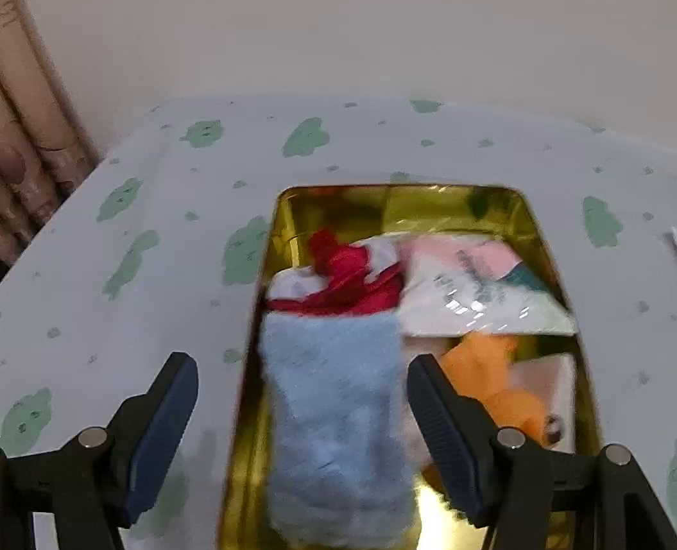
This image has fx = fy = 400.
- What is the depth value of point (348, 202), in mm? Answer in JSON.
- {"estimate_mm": 279}
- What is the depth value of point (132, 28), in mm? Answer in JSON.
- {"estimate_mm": 413}
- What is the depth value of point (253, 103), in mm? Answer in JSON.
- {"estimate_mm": 455}
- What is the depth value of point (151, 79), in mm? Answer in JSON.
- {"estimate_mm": 483}
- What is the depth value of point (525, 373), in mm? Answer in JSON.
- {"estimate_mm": 184}
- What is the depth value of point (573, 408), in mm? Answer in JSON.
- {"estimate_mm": 166}
